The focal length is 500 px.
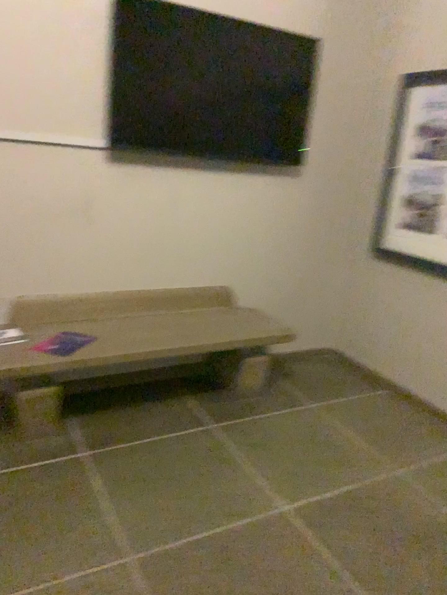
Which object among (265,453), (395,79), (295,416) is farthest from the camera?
(395,79)

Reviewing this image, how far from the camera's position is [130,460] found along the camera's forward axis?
7.67ft

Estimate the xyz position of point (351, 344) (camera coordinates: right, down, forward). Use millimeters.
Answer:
(931, 384, 3590)

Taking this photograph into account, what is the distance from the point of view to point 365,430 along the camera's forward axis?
2.81 m

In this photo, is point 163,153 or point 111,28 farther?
point 163,153

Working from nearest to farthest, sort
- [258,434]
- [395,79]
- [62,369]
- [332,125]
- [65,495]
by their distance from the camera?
[65,495] < [62,369] < [258,434] < [395,79] < [332,125]

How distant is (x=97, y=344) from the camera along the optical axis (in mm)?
2514

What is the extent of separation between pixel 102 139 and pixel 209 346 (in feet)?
4.04

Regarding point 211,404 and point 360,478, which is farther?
point 211,404

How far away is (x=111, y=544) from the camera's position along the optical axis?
1841 mm

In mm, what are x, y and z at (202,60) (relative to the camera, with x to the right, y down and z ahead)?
(-109, -1257, 2707)

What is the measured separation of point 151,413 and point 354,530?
1.22 meters

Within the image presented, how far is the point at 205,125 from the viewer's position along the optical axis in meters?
2.82

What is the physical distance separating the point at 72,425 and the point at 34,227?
1043 mm

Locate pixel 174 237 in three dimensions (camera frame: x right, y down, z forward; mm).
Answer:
(-291, -327, 3010)

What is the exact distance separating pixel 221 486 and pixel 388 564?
0.74 meters

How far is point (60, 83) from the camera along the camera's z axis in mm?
2443

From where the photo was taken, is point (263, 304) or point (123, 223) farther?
point (263, 304)

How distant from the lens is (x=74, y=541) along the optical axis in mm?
1836

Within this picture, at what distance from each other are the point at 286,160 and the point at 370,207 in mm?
669

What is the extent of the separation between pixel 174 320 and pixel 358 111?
191cm

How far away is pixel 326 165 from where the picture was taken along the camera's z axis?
3424 millimetres

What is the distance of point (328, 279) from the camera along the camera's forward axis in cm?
369
